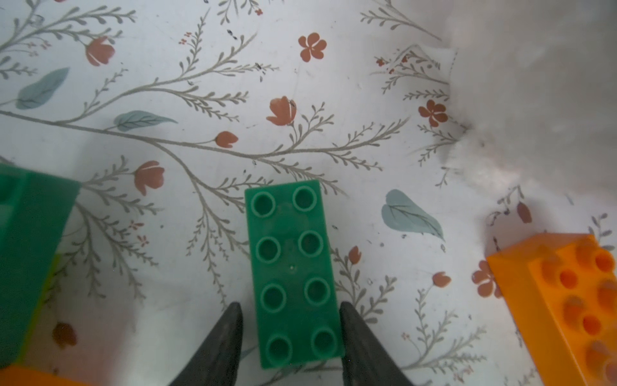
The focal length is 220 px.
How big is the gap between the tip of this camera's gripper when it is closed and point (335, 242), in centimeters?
3.4

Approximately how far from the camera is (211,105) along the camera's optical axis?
0.113 metres

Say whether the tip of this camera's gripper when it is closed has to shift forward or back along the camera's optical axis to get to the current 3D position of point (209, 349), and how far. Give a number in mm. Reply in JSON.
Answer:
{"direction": "back", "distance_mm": 28}

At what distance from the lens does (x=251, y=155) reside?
0.358 ft

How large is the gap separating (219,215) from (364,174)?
7.3 centimetres

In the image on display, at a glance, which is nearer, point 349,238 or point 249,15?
point 349,238

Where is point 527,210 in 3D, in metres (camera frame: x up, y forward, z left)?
(-0.009, 0.105, -0.114)

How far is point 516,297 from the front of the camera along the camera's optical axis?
0.297ft

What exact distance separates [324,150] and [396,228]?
1.98 inches

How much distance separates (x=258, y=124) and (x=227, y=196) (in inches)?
1.48

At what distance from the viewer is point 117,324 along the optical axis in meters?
0.092

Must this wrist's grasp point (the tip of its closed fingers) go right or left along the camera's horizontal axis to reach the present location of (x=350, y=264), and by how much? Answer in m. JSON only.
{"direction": "right", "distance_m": 0.026}

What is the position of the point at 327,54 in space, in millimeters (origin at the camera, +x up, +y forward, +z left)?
(71, 120, -19)

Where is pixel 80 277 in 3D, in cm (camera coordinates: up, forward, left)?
(-3.6, 9.6, 9.5)

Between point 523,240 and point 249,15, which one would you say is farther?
point 249,15

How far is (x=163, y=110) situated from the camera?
11.2 cm

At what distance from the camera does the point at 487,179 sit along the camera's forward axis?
0.105m

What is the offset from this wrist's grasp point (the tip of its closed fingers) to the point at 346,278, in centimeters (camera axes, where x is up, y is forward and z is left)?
(1.3, 0.3, -2.4)

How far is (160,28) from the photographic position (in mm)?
121

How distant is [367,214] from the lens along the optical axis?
10.4cm

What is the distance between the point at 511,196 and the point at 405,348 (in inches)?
3.38

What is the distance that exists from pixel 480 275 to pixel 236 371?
0.373 feet

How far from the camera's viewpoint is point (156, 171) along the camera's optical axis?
0.106 meters

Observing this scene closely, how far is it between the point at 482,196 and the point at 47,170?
214 millimetres

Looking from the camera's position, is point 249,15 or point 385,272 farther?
point 249,15
